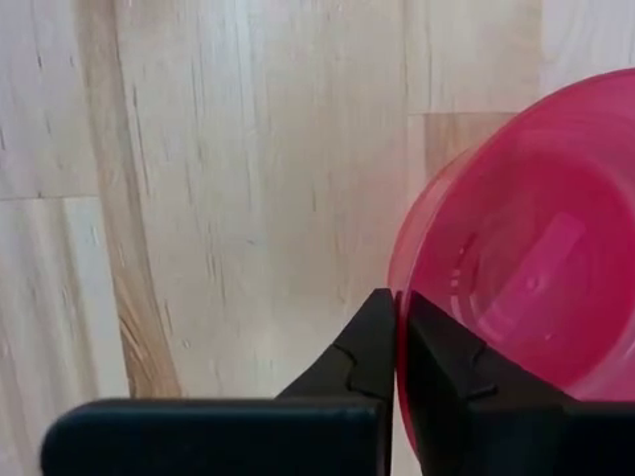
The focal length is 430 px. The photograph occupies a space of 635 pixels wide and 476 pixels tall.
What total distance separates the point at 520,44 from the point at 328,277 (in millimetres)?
94

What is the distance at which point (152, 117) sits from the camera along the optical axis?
4.88 inches

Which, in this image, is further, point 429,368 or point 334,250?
point 334,250

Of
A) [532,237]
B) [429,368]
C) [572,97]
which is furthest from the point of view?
[532,237]

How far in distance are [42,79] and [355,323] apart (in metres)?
0.11

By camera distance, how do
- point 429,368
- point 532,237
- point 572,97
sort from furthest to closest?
1. point 532,237
2. point 572,97
3. point 429,368

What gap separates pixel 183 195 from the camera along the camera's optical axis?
0.13 m

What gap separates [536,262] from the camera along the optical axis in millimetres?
130

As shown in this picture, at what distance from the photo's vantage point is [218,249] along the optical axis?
13.1 centimetres

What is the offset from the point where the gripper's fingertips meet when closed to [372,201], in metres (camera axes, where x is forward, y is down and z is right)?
(0.024, -0.032, -0.003)

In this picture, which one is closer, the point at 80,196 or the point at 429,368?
the point at 429,368

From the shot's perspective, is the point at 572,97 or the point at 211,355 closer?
the point at 572,97

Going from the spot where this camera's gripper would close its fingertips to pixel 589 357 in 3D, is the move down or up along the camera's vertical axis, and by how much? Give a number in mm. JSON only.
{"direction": "down", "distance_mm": 20}

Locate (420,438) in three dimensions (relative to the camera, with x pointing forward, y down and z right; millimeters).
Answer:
(79, 38, 19)

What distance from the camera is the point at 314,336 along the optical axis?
0.447 ft

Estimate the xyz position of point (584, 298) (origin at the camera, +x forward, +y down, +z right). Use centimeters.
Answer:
(13.2, 2.0, 8.7)

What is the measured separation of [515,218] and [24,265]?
14.4 cm

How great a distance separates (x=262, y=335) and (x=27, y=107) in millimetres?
90

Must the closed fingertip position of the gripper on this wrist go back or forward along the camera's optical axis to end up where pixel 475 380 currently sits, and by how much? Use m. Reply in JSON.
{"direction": "back", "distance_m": 0.047}

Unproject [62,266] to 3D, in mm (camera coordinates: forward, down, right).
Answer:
(128, 8, -72)

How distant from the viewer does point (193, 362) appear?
0.14m

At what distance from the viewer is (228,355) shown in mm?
135

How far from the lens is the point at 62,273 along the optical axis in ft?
0.42

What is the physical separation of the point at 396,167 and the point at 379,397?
0.09 m

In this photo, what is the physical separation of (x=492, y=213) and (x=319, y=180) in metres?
0.05

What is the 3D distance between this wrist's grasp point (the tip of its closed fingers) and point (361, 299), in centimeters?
2.8

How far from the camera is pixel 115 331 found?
0.13 meters
